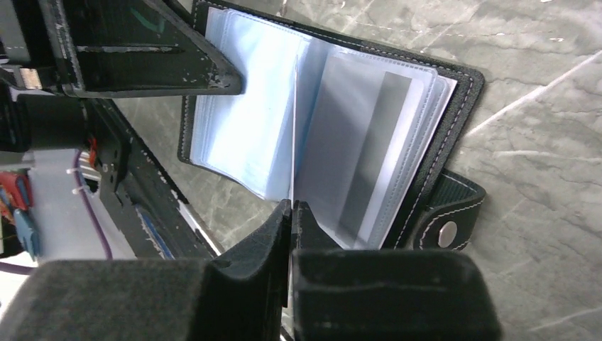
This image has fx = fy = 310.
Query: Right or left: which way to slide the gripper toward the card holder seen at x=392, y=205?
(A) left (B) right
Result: B
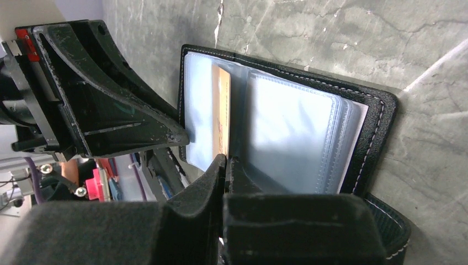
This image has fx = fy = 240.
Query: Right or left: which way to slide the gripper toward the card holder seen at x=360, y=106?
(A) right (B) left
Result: A
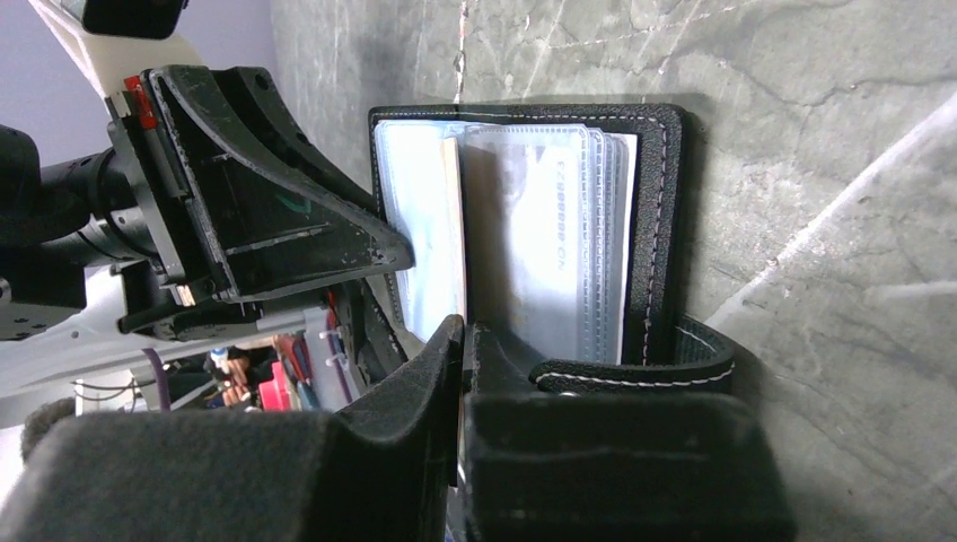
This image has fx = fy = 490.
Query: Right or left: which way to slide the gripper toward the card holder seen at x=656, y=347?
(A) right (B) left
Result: A
